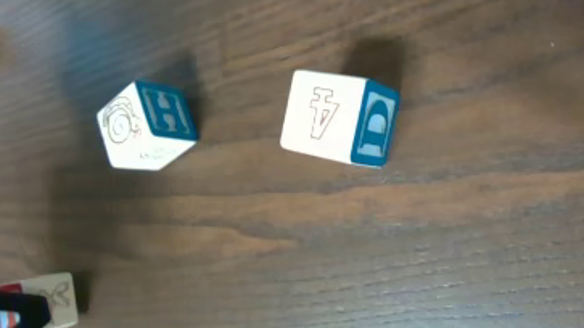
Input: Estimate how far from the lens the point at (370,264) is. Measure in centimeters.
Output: 20.4 cm, roughly.
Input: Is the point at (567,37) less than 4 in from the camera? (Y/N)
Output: N
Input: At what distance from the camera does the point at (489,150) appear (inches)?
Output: It's roughly 7.1 in from the lens.
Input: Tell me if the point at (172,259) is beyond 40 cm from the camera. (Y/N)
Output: N
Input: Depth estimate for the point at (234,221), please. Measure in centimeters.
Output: Depth: 24.5 cm.
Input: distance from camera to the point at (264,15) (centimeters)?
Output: Roughly 24.3 cm from the viewpoint.
